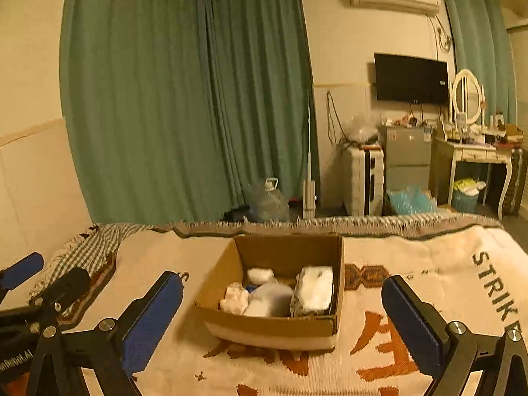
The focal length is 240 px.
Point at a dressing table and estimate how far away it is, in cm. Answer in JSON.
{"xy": [477, 158], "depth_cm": 145.0}
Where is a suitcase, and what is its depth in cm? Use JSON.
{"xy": [363, 181], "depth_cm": 173.6}
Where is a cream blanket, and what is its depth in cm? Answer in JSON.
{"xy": [450, 295], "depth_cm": 36.4}
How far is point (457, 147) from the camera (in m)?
1.474
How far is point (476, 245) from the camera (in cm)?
43.0
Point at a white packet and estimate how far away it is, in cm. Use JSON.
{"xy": [314, 288], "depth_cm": 31.3}
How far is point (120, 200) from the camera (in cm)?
100.8
